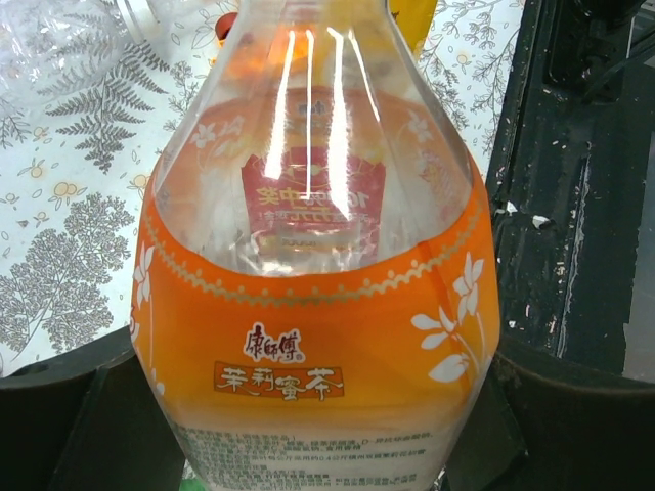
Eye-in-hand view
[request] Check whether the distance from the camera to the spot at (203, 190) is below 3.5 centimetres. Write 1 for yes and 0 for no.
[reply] 0
